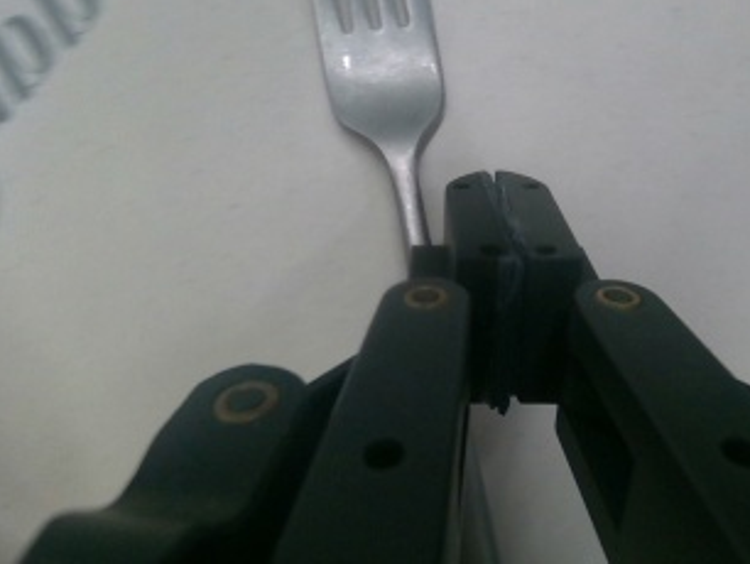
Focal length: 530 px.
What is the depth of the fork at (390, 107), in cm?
10.8
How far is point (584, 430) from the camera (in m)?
0.081
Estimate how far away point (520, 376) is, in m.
0.089
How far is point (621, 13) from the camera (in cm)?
11.7
